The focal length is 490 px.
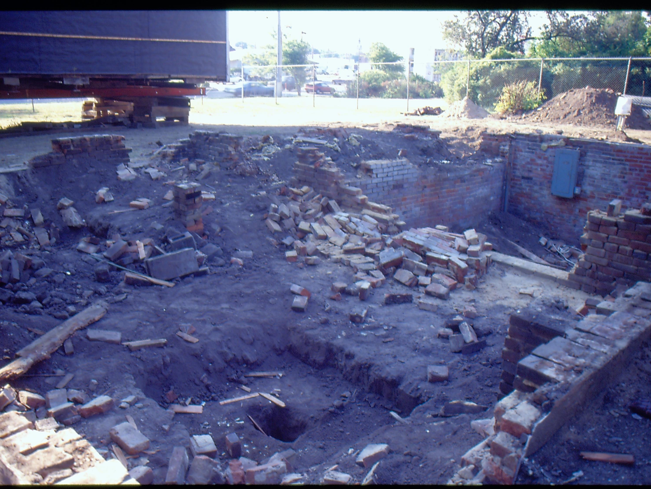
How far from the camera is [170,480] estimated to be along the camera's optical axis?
3.20 meters

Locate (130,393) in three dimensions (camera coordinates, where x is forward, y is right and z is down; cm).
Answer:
(418, -167, 128)

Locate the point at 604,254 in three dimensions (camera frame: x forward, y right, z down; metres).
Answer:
(5.93, 3.38, 0.12)

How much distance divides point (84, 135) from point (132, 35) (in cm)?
358

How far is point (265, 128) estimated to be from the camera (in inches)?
565

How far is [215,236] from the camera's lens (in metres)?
7.02

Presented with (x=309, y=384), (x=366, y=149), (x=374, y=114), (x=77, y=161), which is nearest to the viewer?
(x=309, y=384)

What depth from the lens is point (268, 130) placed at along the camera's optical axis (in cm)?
1375

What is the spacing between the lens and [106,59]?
492 inches

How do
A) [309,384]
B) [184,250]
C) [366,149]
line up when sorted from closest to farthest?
[309,384] → [184,250] → [366,149]

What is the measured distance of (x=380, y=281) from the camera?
6384mm

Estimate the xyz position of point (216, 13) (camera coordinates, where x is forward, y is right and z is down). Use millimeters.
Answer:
(13737, -3065, -6497)

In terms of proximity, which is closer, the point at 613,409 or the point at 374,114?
the point at 613,409

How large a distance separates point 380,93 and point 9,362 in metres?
33.1

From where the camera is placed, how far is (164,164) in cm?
906

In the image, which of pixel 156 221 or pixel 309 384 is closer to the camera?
pixel 309 384

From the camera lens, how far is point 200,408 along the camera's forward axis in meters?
4.31

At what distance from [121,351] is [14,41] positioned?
33.1ft

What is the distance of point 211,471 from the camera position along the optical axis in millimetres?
3333

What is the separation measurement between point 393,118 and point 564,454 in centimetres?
1555

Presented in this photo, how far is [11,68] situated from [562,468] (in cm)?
1335

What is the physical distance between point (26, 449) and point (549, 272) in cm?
652

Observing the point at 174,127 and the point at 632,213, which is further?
the point at 174,127
